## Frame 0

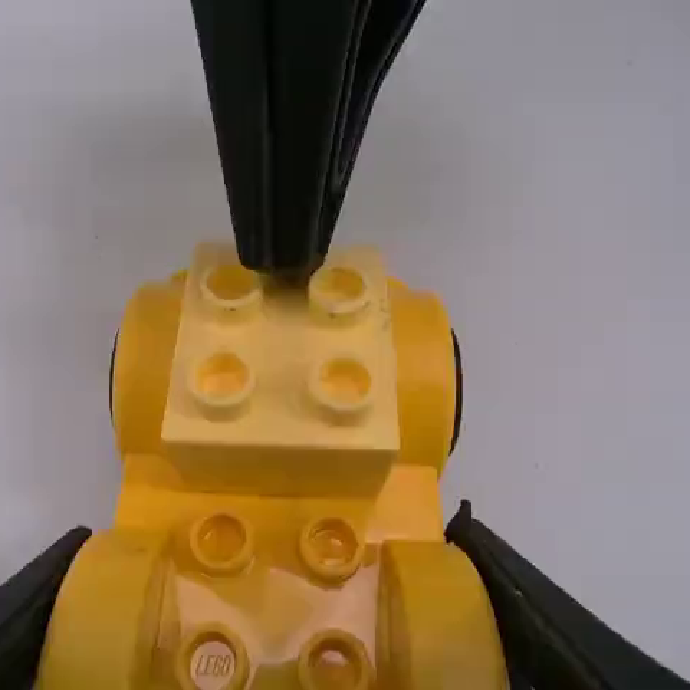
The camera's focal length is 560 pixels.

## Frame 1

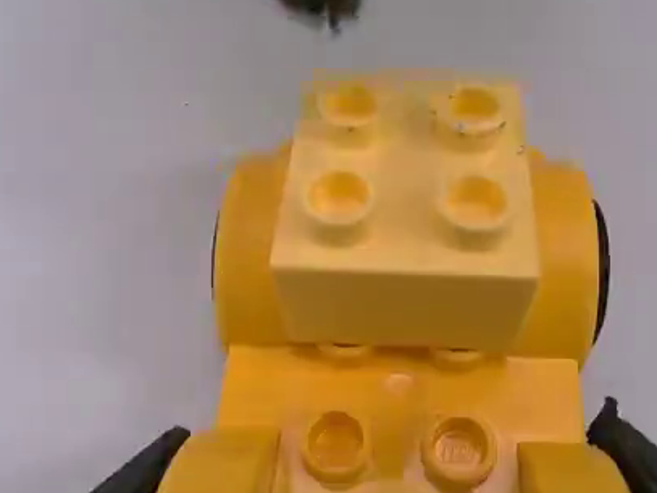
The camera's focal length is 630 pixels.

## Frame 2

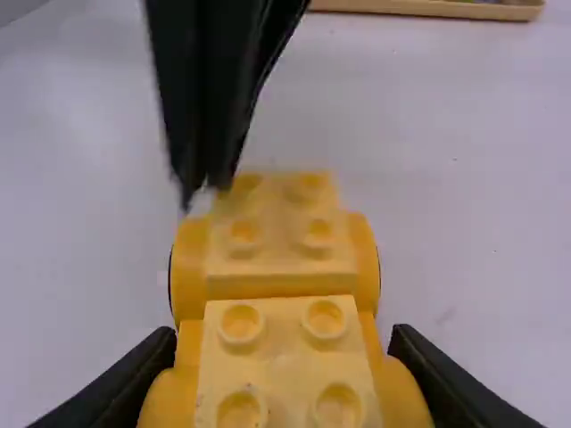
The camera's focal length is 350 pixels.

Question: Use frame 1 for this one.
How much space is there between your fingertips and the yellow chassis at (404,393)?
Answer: 1.6 centimetres.

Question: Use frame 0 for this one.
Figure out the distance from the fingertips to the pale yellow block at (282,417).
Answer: 3.2 centimetres.

